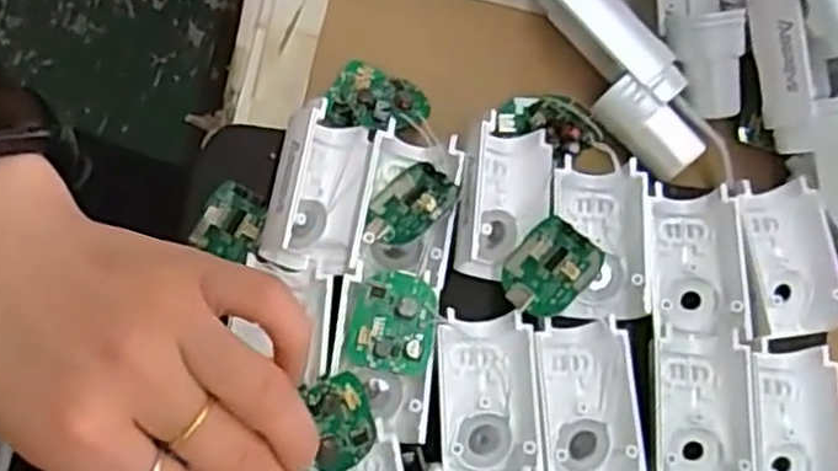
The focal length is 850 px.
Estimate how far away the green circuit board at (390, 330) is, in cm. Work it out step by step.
Edge pixels: (394, 271), (394, 374)
Real size ≈ 3.6 cm
Apparent size = 374 - 271 = 103 px
Depth = focal length · real size / apparent size = 850 · 3.6 / 103 = 29.7 cm
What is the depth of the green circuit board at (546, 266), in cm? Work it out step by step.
Edge pixels: (581, 233), (516, 308)
Real size ≈ 3.5 cm
Apparent size = √((581 - 516)² + (308 - 233)²) = 99 px
Depth = focal length · real size / apparent size = 850 · 3.5 / 99 = 30.1 cm
